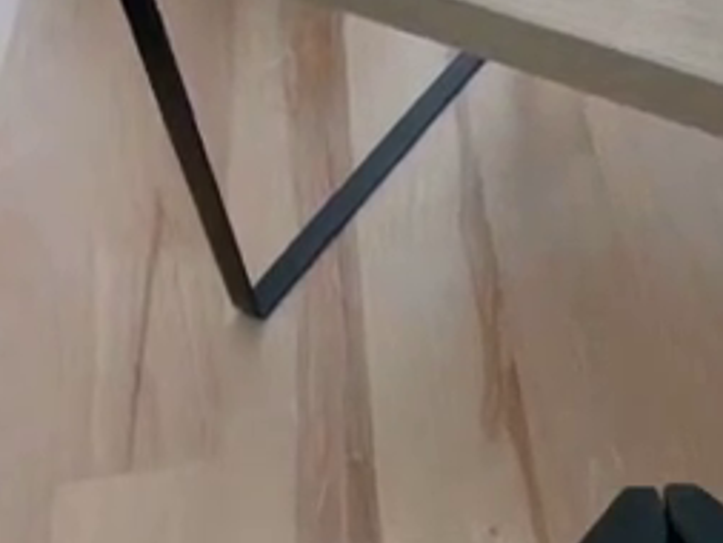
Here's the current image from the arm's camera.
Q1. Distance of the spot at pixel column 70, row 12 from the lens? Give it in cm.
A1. 45.8 centimeters.

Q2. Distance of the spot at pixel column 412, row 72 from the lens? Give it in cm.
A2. 40.4 centimeters.

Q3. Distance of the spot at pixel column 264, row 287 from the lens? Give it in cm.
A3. 33.4 centimeters.

